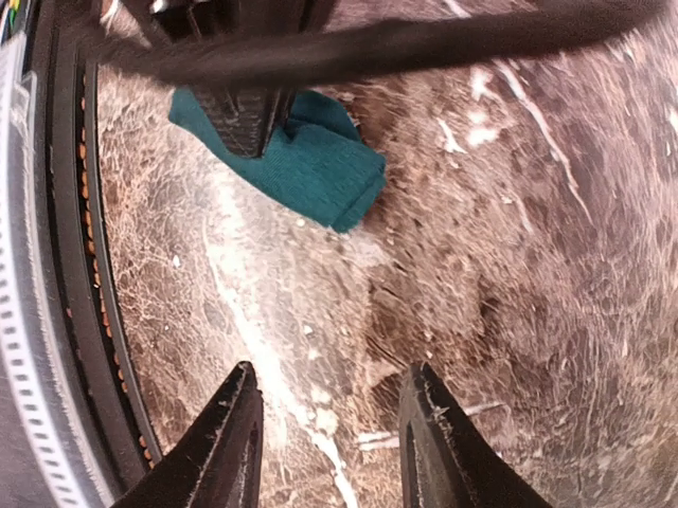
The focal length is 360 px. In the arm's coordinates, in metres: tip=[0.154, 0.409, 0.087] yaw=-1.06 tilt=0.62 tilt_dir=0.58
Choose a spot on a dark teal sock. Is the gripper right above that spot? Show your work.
Dark teal sock: at (316, 168)
Going straight down, the gripper lands at: (343, 325)
Gap right in the image ≈ -0.009 m
Gap up in the image ≈ 0.062 m
Image right, in the arm's axes = (cos(yaw), sin(yaw)) = (cos(-1.06), sin(-1.06)) = (0.489, -0.872)
Image up, in the arm's axes = (-sin(yaw), cos(yaw)) = (0.872, 0.489)
Move = gap right × image right + gap up × image up = -0.009 × (0.489, -0.872) + 0.062 × (0.872, 0.489) = (0.050, 0.038) m
New position = tip + move = (0.154, 0.409) + (0.050, 0.038) = (0.204, 0.447) m
Length of the move = √(0.050² + 0.038²) = 0.063 m
Lined up (within 0.02 m)? 0.063 ≥ 0.02, so no
